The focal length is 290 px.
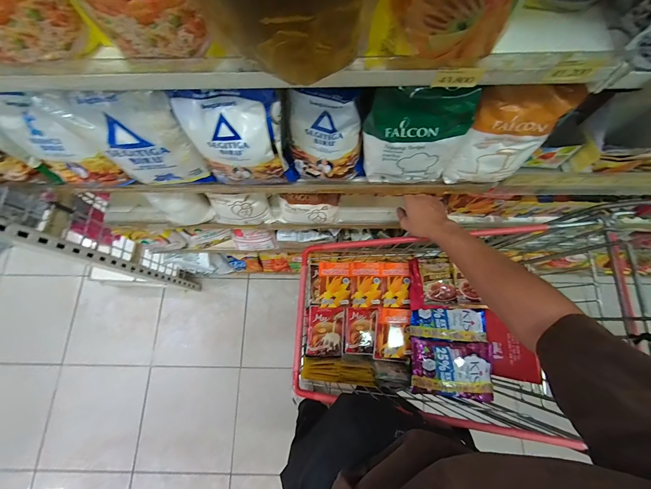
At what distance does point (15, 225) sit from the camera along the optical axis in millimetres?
564

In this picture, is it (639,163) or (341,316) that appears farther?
(341,316)

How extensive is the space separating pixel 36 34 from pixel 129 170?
223 mm

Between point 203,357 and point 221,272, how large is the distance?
42.6 centimetres

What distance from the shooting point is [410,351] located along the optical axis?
757 mm

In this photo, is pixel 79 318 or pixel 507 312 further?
pixel 79 318

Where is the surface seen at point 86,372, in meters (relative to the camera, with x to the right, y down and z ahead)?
(-1.130, 0.605, 1.353)

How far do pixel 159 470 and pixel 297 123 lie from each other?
1.566 meters

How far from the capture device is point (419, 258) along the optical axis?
78.2 centimetres

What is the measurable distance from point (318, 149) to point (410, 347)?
0.577 metres

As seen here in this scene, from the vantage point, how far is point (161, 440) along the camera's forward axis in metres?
1.279

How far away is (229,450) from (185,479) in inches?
8.28

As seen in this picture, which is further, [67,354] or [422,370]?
[67,354]

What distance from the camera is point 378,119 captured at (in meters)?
0.391

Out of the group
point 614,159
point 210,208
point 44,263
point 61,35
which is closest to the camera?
point 61,35

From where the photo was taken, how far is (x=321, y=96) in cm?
36.9

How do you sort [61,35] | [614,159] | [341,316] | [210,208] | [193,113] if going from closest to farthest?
[61,35] < [193,113] < [614,159] < [210,208] < [341,316]

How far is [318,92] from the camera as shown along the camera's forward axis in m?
0.368

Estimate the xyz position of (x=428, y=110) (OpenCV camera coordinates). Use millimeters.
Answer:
(134, -174, 371)

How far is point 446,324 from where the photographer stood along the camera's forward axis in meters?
0.754

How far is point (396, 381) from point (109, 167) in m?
0.780

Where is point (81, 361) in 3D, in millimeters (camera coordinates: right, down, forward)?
(-1167, 558, 1370)

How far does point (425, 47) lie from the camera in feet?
0.867
